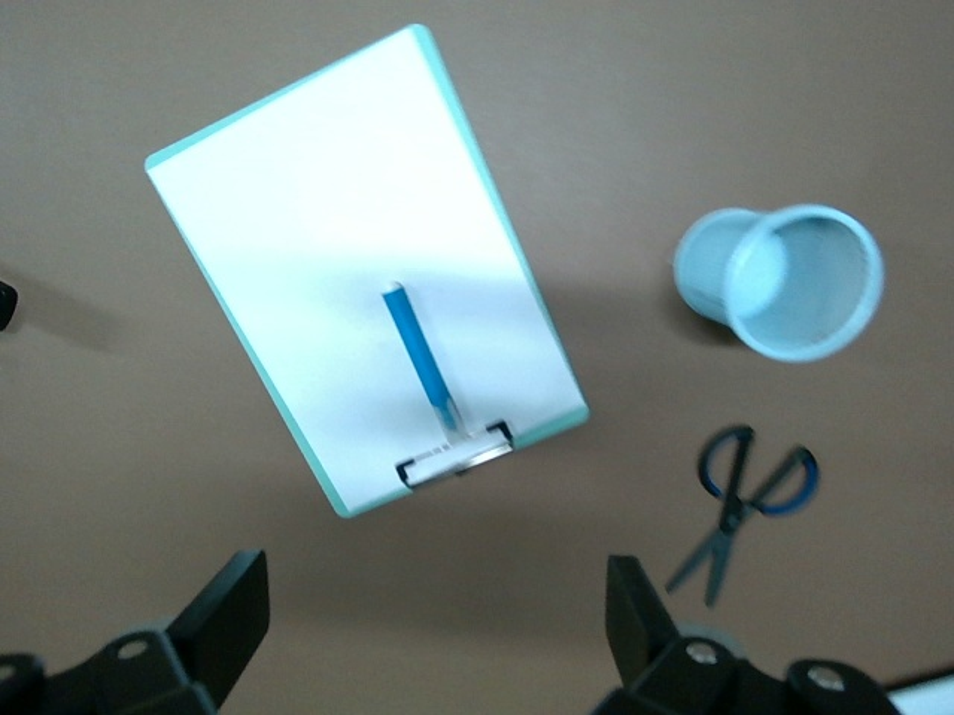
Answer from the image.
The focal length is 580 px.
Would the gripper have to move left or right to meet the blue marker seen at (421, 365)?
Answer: Left.
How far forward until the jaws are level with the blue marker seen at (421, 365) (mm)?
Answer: 271 mm.
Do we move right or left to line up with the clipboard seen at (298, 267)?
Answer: Left.
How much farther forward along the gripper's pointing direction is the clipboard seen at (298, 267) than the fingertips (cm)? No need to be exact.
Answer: 27 cm.
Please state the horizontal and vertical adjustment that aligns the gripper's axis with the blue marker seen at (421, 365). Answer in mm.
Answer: Left by 31 mm and up by 24 mm.
